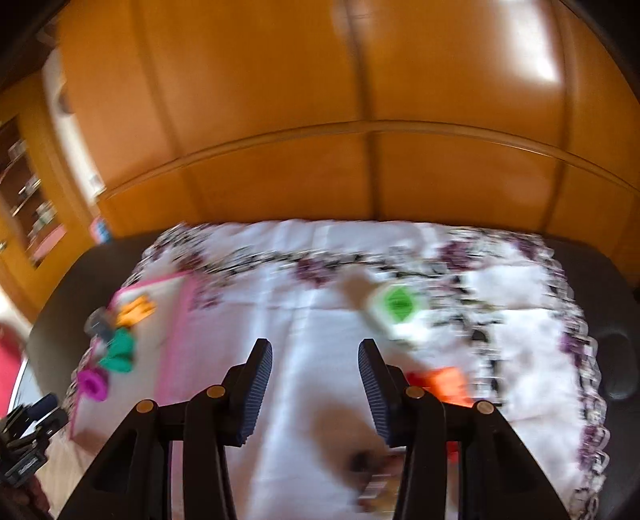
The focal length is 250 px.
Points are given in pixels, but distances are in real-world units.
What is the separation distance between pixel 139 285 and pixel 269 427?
336 millimetres

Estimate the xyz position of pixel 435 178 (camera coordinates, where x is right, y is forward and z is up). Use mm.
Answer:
(208, 364, 175)

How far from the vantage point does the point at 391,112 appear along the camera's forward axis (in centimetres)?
30.3

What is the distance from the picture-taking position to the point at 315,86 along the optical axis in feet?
0.97

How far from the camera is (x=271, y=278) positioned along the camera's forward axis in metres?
0.35

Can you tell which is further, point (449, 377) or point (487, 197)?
point (487, 197)

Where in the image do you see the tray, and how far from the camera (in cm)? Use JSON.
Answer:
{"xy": [174, 337], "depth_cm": 26.8}

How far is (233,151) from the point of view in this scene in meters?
0.40

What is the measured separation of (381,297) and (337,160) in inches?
10.49

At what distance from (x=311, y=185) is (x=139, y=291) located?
373 millimetres

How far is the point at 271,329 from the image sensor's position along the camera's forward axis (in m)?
0.29

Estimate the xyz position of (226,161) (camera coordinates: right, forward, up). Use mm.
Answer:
(-174, 422, 231)

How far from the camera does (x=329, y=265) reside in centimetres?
34.8

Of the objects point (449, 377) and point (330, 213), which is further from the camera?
point (330, 213)

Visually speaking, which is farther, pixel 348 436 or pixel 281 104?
pixel 281 104

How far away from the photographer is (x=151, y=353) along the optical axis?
28.0 centimetres

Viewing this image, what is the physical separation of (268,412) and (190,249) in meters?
0.36

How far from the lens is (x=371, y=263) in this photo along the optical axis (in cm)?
33.7
